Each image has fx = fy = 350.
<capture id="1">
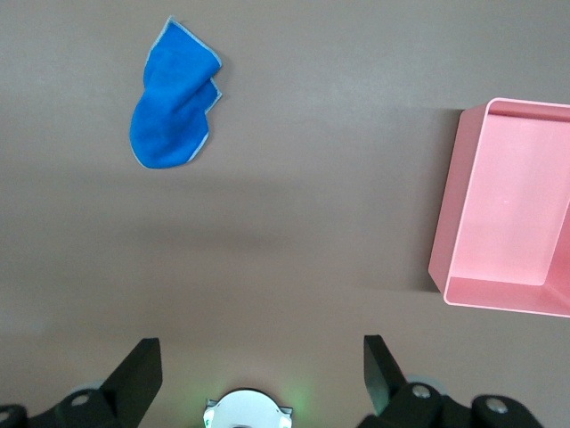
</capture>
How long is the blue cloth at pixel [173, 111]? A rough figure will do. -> I'd put the blue cloth at pixel [173, 111] at 9 inches.
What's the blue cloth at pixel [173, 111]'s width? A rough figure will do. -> I'd say 4 inches.
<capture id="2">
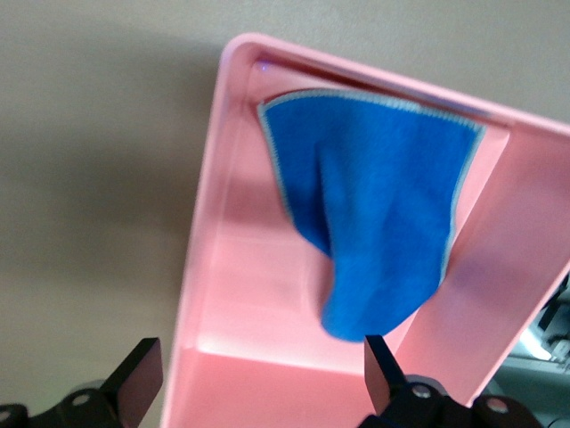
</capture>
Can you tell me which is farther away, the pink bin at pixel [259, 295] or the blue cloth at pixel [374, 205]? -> The pink bin.
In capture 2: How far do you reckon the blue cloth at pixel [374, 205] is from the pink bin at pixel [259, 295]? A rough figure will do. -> About 6 inches.
